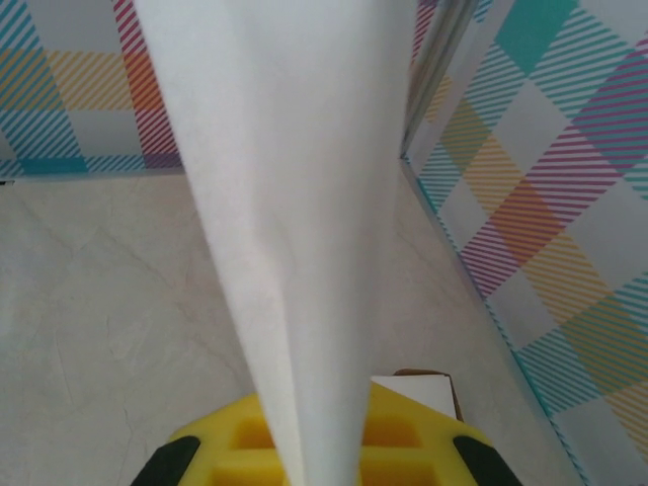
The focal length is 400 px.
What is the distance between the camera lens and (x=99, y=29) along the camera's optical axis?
47.6 centimetres

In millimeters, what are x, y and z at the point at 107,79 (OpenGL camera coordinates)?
(-283, 221, -528)

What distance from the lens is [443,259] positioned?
628mm

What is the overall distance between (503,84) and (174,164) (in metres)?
0.526

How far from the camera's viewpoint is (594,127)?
424 millimetres

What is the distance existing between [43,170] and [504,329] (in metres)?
0.746

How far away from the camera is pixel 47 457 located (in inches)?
14.94

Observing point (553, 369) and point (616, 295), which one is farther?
point (553, 369)

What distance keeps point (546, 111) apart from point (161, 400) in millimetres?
557

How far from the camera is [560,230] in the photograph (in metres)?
0.477

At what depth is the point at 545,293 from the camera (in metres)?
0.507

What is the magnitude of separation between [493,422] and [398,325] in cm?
16.3

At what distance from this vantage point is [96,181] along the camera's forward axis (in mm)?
581

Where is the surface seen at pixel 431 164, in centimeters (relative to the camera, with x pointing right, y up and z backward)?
(19.9, 14.1, -70.3)

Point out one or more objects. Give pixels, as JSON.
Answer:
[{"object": "white paper", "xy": [294, 203]}]

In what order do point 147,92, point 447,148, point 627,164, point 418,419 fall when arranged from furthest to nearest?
point 447,148 > point 147,92 > point 627,164 > point 418,419

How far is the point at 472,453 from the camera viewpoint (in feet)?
0.190

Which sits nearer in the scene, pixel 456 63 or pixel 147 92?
pixel 147 92
